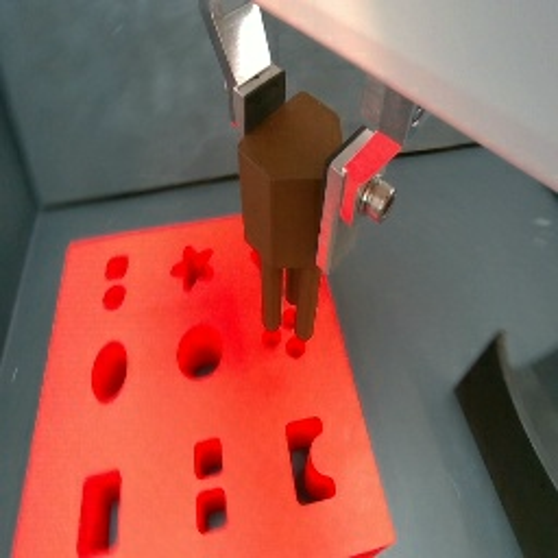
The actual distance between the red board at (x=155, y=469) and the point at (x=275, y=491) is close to 8 cm.
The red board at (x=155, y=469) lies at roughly 23 cm from the camera.
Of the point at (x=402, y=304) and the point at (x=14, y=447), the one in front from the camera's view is the point at (x=14, y=447).
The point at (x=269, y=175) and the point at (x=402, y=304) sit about 27 cm from each other.
